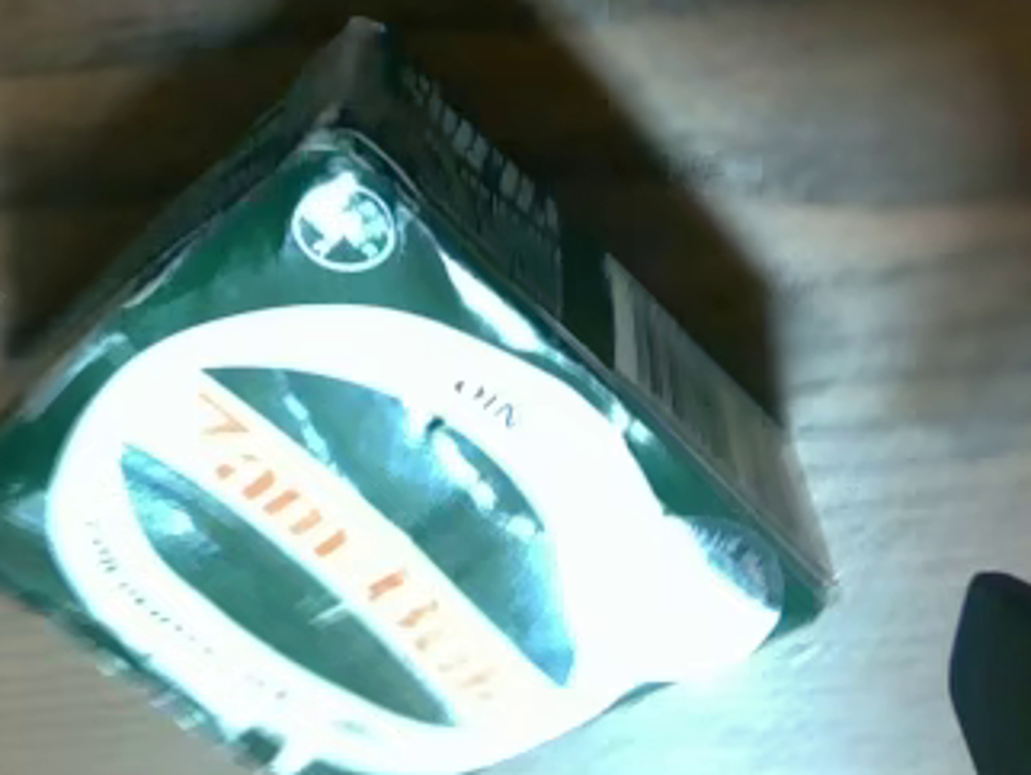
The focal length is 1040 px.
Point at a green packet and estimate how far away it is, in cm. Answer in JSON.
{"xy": [373, 472], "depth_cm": 8.8}
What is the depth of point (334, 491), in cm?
8.9
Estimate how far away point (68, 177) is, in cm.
10.5
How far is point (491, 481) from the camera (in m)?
0.087
